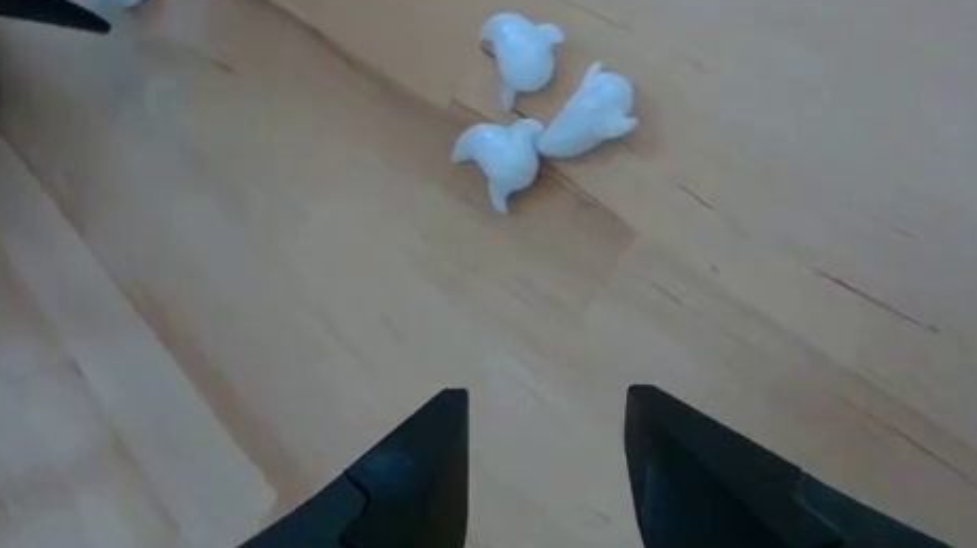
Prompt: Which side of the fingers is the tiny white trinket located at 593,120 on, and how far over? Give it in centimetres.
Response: Right 1.5 centimetres.

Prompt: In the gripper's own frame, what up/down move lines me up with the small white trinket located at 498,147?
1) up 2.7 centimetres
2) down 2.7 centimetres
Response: 1)

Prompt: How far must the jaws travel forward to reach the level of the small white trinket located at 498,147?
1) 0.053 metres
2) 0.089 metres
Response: 2)

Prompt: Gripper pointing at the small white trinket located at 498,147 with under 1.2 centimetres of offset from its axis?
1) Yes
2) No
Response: 2)

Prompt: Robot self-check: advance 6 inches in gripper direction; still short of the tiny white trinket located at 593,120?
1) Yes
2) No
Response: 2)

